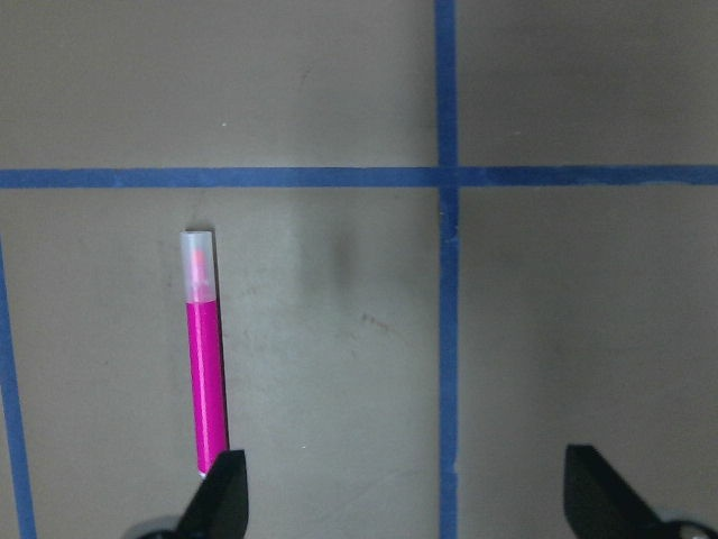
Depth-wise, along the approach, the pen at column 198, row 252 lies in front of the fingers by 112mm.
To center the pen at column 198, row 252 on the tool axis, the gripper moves 97mm to the left and 55mm up.
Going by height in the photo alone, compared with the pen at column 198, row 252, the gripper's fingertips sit lower.
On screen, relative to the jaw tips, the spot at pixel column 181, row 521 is lower.
